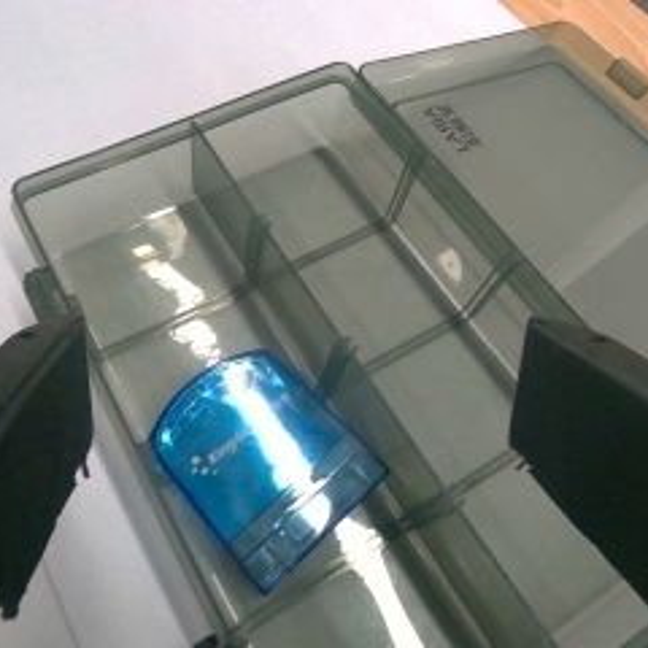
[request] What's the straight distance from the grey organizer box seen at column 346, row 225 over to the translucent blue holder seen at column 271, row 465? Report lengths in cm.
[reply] 11 centimeters or so.
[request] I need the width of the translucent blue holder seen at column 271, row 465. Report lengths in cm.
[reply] Looks like 6 centimeters.
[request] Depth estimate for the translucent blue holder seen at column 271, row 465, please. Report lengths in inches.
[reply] Roughly 7 inches from the viewpoint.
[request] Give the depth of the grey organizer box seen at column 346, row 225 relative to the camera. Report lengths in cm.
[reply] Estimated at 23 centimeters.
